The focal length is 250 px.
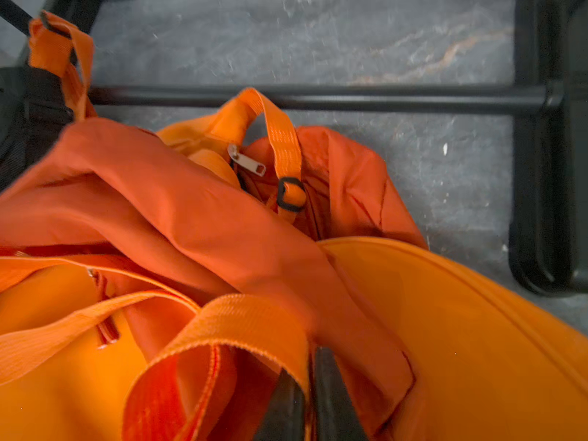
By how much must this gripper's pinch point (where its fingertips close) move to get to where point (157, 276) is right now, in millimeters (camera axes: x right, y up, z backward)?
(-79, 22, -42)

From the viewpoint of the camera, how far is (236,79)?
0.276 metres

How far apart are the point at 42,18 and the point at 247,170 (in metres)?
0.254

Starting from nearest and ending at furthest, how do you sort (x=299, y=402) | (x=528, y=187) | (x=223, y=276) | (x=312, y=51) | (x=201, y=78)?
(x=299, y=402)
(x=223, y=276)
(x=528, y=187)
(x=312, y=51)
(x=201, y=78)

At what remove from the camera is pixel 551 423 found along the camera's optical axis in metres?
0.106

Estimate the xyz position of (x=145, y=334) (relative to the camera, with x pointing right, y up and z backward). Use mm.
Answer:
(-90, -65, -157)

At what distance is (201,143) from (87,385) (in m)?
0.187

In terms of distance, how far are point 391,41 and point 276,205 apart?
196 mm

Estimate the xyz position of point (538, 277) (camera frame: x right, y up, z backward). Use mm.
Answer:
(152, -33, -143)

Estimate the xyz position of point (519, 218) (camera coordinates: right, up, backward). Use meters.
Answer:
(0.158, 0.001, -0.162)

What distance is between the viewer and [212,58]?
0.961ft

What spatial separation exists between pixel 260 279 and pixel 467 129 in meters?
0.200

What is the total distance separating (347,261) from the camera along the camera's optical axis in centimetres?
14.8

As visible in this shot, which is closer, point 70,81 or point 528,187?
point 528,187

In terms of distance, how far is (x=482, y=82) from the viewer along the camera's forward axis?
19.9 cm

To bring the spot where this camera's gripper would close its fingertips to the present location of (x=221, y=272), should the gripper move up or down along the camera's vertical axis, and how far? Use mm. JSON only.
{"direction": "up", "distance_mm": 26}

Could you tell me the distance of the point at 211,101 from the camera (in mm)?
241

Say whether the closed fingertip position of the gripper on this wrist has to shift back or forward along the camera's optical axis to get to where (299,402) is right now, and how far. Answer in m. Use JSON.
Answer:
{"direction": "back", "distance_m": 0.025}

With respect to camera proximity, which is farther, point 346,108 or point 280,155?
point 346,108

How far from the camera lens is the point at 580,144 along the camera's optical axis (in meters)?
0.135

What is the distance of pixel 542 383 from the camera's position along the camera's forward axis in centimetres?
11.0

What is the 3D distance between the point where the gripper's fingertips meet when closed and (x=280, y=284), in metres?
0.036

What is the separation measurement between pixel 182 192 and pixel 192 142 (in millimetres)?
90

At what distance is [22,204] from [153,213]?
0.286ft

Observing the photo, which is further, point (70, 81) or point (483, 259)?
point (70, 81)

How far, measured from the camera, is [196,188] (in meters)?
0.136

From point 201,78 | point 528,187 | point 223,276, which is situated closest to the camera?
point 223,276
